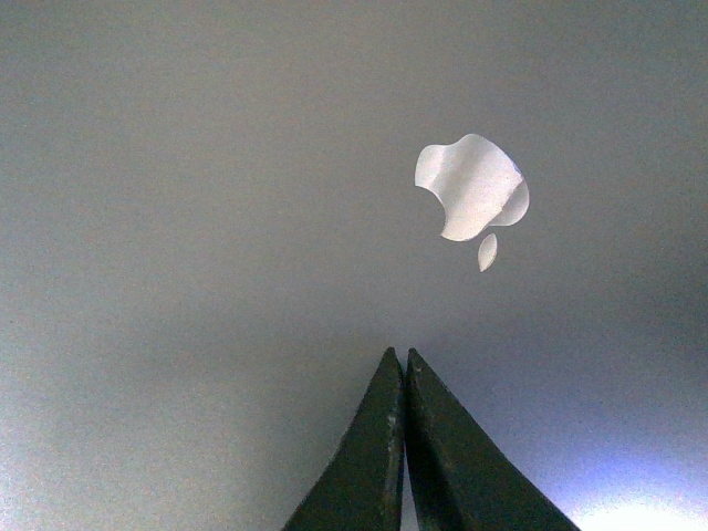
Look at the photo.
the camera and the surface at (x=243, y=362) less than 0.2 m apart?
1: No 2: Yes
2
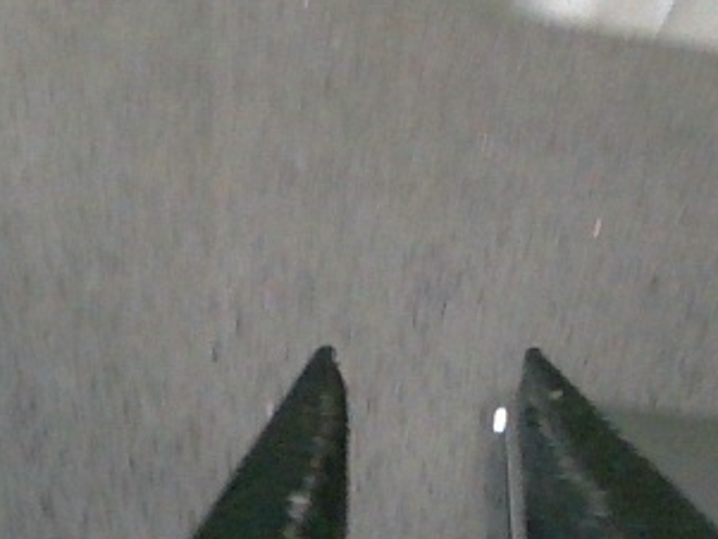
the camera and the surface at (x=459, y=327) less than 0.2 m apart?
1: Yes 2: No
2
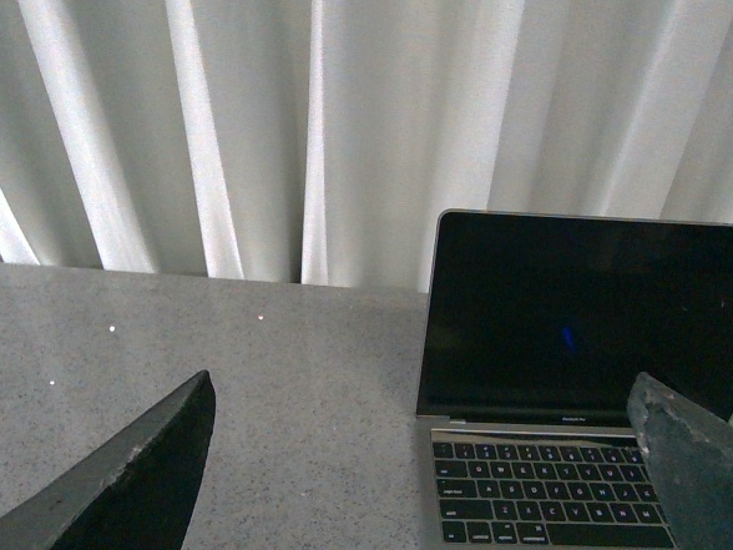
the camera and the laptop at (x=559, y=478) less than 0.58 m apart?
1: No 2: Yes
2
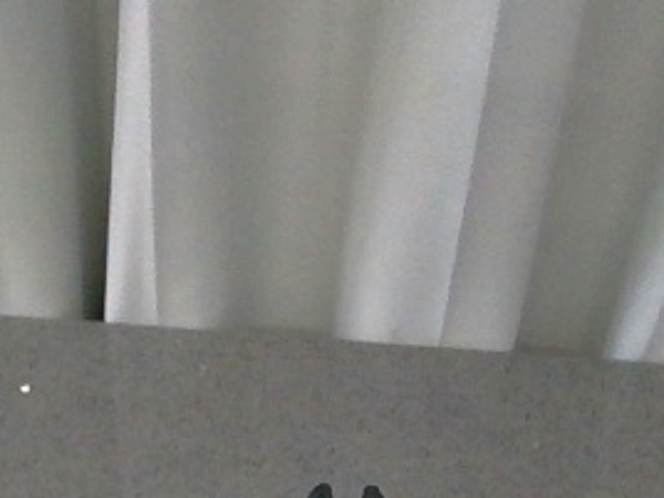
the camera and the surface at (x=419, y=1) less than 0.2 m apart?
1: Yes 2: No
2
